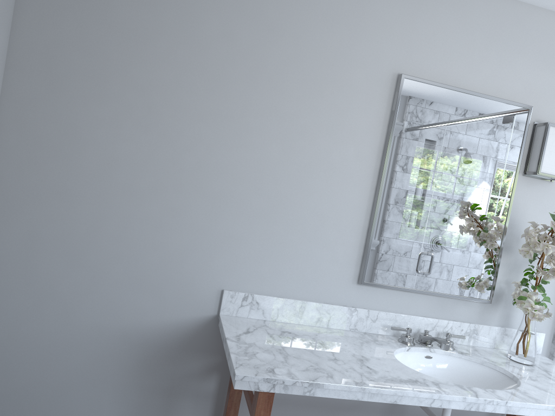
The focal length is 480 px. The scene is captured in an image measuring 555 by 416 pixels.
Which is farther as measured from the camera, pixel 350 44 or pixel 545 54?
pixel 545 54

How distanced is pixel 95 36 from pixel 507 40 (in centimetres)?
186

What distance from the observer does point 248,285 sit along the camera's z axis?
2134 millimetres

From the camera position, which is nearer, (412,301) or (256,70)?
(256,70)

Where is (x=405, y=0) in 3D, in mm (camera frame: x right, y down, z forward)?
(576, -938, 2169)

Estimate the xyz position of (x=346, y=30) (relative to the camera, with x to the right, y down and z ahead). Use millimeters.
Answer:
(306, -785, 2126)

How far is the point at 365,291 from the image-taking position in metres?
2.25

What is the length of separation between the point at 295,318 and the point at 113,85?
4.14ft

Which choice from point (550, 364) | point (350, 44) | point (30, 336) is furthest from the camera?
point (550, 364)

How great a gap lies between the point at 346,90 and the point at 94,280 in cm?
136

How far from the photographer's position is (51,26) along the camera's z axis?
6.21ft

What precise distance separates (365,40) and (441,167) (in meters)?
0.68

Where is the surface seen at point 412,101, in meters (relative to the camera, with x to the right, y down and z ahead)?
(0.62, -0.49, 2.19)

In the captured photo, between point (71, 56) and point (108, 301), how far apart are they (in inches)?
39.8

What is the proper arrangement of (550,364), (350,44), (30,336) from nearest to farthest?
1. (30,336)
2. (350,44)
3. (550,364)

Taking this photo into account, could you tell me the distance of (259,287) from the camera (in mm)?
2145

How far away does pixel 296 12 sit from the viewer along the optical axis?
6.81 feet

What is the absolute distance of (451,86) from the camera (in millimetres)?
2216

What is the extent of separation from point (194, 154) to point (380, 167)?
33.3 inches

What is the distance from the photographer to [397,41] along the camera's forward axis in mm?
2177

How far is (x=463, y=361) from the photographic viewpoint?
218cm

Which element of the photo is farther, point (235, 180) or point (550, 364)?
point (550, 364)

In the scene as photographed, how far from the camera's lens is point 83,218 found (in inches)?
77.7
